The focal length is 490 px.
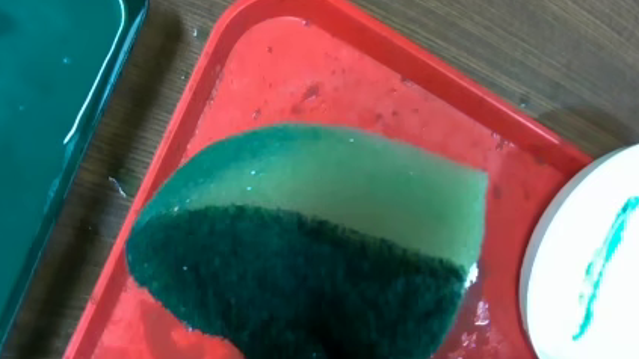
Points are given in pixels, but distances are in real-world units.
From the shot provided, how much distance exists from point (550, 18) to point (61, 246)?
319mm

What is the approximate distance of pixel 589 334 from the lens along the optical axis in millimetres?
353

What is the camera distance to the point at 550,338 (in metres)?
0.339

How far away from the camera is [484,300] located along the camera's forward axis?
326 mm

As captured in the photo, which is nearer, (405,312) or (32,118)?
(405,312)

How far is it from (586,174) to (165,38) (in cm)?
26.0

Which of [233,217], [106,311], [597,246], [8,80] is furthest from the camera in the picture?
[597,246]

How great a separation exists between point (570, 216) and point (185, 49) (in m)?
0.260

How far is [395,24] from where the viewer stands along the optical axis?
28.2 cm

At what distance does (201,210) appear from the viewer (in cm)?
7.2

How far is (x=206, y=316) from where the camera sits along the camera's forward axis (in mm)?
77

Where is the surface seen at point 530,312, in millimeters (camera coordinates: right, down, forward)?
(141, 89, 325)

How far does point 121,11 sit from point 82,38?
22 millimetres

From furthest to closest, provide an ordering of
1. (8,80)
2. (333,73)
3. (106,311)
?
(333,73), (106,311), (8,80)

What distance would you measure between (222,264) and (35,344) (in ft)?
0.713

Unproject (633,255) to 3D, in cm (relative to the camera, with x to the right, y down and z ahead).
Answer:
(22.7, 5.5, 35.0)

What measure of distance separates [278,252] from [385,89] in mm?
223

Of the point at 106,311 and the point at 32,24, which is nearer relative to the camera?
the point at 32,24

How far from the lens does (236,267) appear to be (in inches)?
2.87

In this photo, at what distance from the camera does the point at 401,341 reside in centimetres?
7.2

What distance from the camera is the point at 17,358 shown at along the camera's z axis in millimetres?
236

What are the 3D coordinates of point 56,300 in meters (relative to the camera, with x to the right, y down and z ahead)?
(-0.128, 0.059, 0.239)

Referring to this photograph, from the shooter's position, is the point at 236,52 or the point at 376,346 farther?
the point at 236,52
